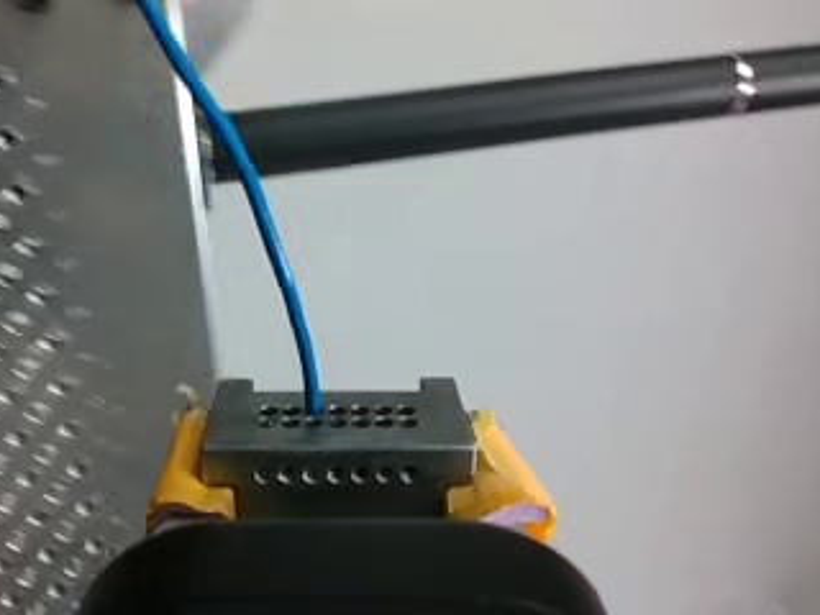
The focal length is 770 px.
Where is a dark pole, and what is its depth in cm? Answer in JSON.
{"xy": [326, 134], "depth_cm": 32.6}
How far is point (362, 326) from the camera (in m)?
1.035
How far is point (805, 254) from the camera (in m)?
1.196
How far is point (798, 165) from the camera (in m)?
1.133
